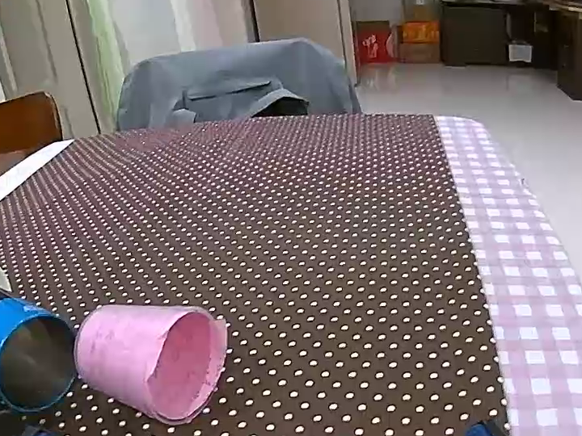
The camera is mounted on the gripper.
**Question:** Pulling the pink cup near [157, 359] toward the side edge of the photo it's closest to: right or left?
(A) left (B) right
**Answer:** A

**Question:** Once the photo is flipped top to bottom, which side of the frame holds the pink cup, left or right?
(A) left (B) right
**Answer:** A

